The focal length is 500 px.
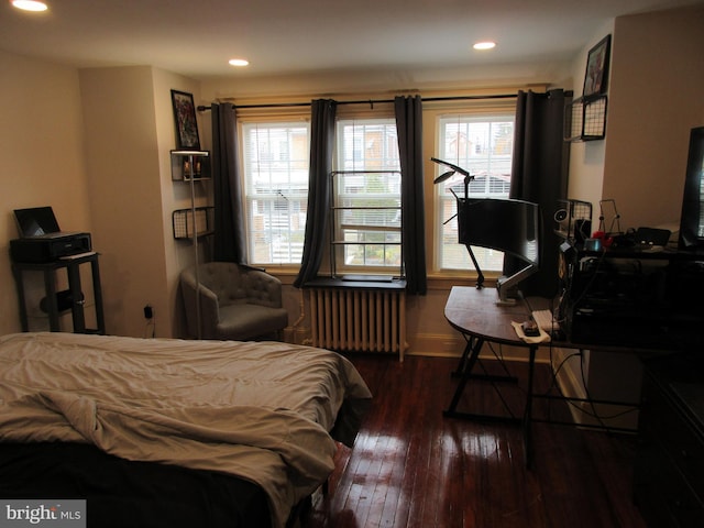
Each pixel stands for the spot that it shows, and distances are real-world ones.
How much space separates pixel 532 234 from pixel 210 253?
9.17ft

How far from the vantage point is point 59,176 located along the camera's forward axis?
359 centimetres

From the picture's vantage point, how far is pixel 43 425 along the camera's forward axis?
1722mm

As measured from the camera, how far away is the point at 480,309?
296cm

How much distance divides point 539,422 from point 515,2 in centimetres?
228

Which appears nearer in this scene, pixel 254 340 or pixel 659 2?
pixel 659 2

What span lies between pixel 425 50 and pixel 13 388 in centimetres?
297

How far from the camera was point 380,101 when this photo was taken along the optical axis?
13.0 feet

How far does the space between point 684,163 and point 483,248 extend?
4.55 feet

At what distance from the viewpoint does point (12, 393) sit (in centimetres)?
199

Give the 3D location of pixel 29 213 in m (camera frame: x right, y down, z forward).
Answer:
(-2.13, -0.33, 3.29)

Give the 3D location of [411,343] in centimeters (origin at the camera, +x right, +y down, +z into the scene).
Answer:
(51, 68, 423)

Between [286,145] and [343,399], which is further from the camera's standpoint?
[286,145]

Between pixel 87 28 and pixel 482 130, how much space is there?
2.73 meters

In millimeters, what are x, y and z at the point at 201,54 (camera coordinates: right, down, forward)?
(-1000, -1395, 3320)

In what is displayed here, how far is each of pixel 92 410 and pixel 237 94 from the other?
3.14 m

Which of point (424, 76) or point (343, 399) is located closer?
point (343, 399)

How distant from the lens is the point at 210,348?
8.14ft

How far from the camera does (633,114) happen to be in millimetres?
2658

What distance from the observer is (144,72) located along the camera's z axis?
11.9 feet

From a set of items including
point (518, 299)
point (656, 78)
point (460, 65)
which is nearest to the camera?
point (656, 78)

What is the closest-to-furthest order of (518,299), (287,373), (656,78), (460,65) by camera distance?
(287,373)
(656,78)
(518,299)
(460,65)

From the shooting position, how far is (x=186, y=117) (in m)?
4.02
